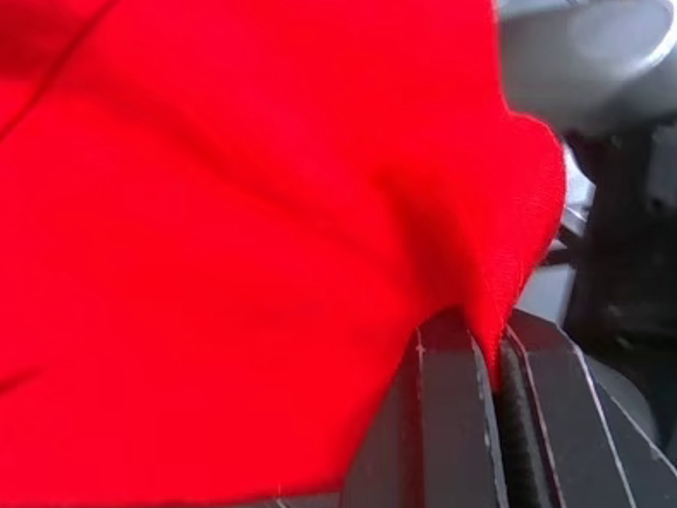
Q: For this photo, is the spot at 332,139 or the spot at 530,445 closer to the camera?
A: the spot at 530,445
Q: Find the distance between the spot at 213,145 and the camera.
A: 126 mm
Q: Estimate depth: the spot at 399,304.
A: 103 mm
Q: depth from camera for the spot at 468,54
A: 130 mm
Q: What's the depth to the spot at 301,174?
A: 118 mm
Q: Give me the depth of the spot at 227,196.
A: 121 mm
